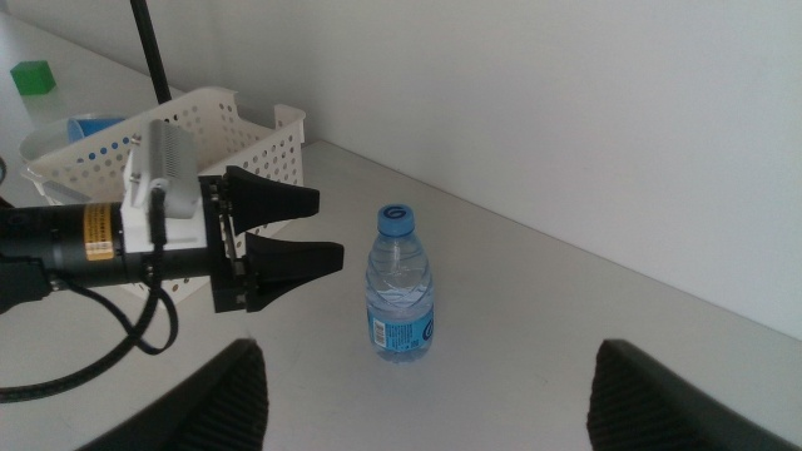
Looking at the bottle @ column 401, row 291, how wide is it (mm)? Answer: It measures about 60 mm.
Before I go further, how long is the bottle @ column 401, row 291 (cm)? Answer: That's around 14.3 cm.
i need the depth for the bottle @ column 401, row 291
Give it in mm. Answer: About 499 mm from the camera.
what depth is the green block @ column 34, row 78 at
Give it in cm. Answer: Close to 106.4 cm.
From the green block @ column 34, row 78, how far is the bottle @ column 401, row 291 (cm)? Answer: It comes to 94.6 cm.
